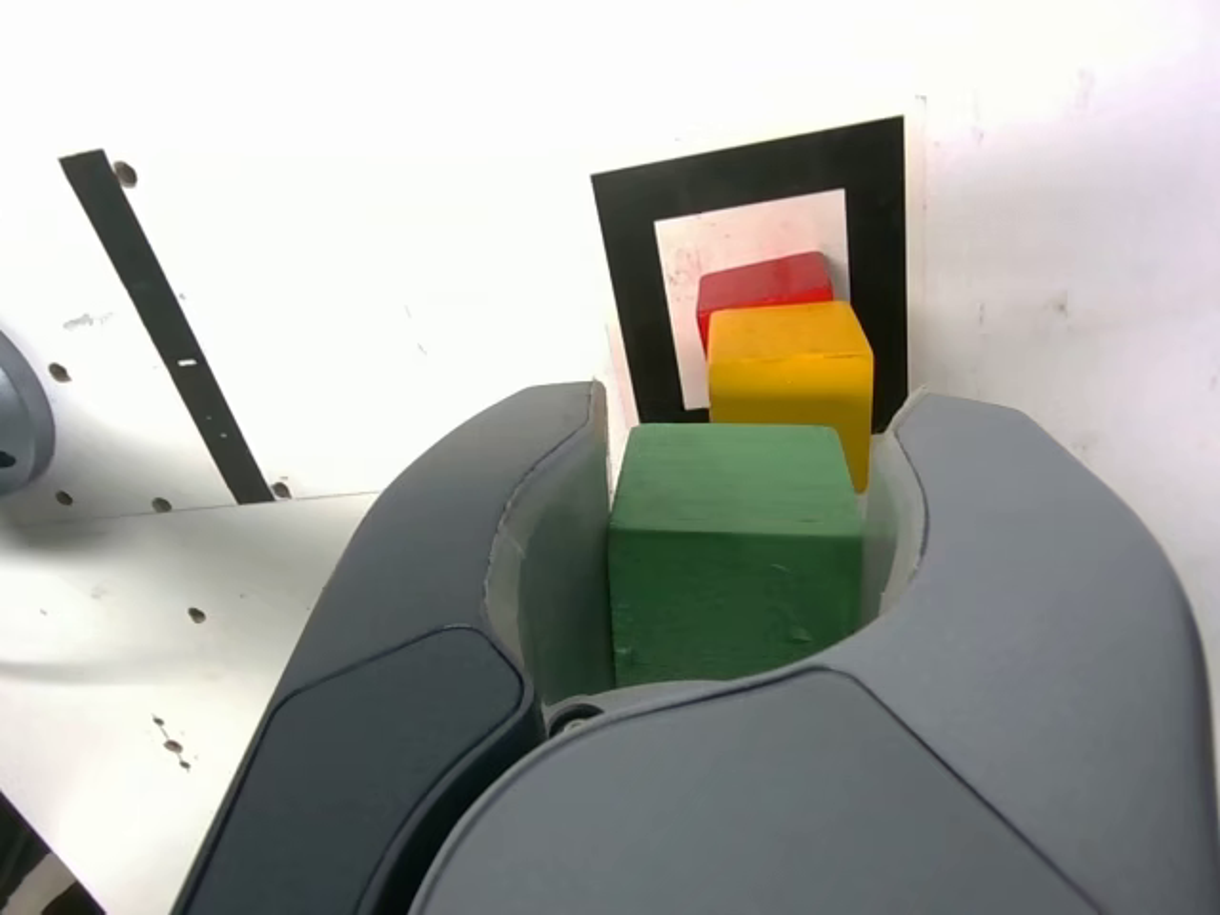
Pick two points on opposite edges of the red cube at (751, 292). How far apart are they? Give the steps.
Physical size ≈ 4.6 cm
Endpoints: (696, 314), (830, 263)
Size in the image = sqrt((830 - 696)^2 + (314 - 263)^2) = 143 px
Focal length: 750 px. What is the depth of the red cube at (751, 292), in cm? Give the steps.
Distance from the camera = focal length * physical size / size in the image = 750 * 4.6 / 143 = 24.1 cm
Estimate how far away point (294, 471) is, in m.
0.320
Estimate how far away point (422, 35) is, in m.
0.230
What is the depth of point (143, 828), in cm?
48.5
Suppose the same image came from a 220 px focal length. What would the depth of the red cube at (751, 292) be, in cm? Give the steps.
Distance from the camera = focal length * physical size / size in the image = 220 * 4.6 / 143 = 7.1 cm
